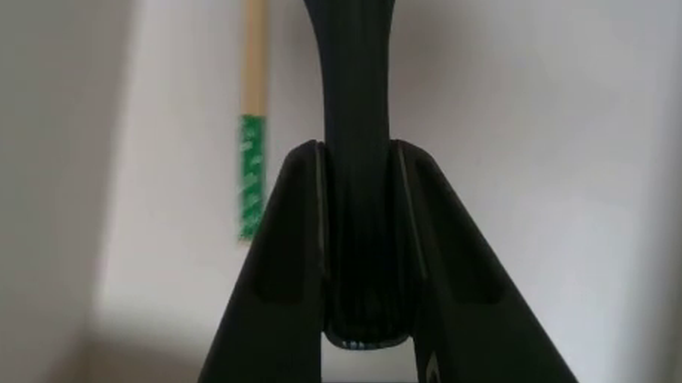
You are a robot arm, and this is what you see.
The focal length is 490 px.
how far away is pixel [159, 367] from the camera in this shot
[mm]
314 millimetres
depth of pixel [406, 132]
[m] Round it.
0.27 metres
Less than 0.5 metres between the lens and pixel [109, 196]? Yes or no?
yes
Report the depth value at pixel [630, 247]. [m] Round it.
0.26 metres
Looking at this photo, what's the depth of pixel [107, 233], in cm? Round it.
29 centimetres
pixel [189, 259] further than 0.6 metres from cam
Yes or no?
no
